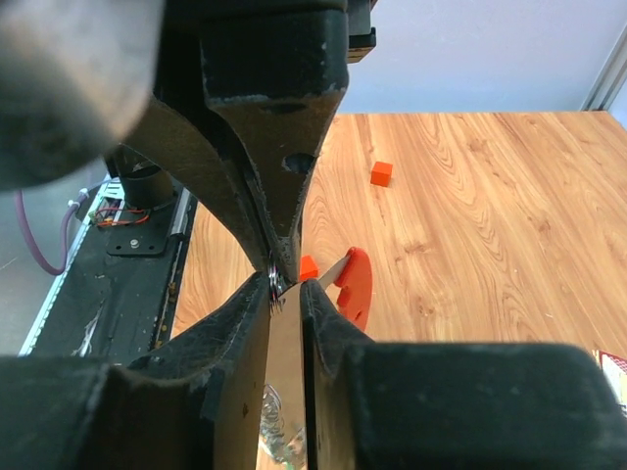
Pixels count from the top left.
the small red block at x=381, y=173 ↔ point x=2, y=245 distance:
50 cm.
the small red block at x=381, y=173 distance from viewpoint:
60 cm.
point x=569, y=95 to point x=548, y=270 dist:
48 cm.
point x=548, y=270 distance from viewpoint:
51 cm.
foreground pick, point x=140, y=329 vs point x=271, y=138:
Point x=271, y=138.
